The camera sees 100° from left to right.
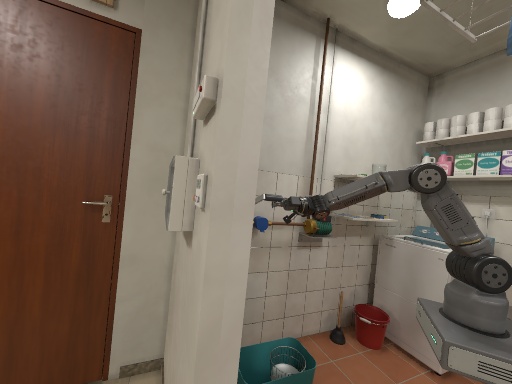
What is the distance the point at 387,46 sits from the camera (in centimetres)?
203.4

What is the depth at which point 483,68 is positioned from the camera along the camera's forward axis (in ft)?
6.685

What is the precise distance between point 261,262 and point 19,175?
153.3 cm

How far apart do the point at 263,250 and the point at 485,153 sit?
2.069 meters

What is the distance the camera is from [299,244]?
5.999 feet

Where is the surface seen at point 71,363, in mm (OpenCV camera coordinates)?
(-1059, 985, 1231)

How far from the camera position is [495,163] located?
1.775 m

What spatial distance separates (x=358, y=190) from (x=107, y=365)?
68.27 inches

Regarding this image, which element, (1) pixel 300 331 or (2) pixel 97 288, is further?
(1) pixel 300 331

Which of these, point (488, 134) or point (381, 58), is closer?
point (488, 134)

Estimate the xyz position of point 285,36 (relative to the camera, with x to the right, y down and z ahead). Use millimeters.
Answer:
(233, -1227, 1692)

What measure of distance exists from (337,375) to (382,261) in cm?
103.3

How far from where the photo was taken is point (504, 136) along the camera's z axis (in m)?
1.829

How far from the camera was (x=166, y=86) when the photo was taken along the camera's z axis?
1.365 metres

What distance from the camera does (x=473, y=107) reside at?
2.079 m

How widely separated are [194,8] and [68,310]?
2.002m

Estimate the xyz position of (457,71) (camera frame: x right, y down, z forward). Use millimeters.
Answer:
(2088, -1249, 2222)

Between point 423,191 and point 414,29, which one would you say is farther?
point 414,29

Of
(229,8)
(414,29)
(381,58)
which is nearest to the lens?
(229,8)

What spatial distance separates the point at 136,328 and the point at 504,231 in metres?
2.949

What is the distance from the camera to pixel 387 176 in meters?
0.717

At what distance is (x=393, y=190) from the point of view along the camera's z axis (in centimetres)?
71.7

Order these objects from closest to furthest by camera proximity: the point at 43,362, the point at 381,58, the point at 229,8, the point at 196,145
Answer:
1. the point at 229,8
2. the point at 196,145
3. the point at 43,362
4. the point at 381,58
